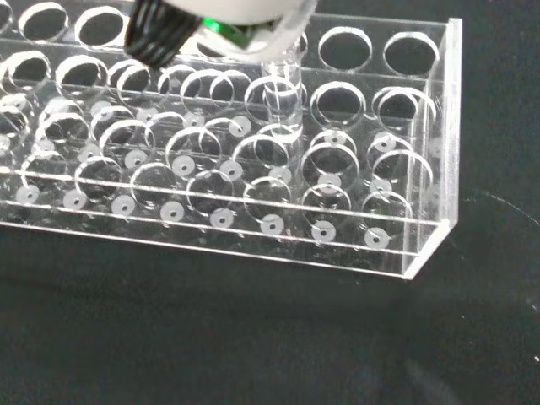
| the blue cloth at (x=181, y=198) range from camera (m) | not visible |
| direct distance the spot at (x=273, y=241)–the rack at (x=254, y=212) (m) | 0.017 |
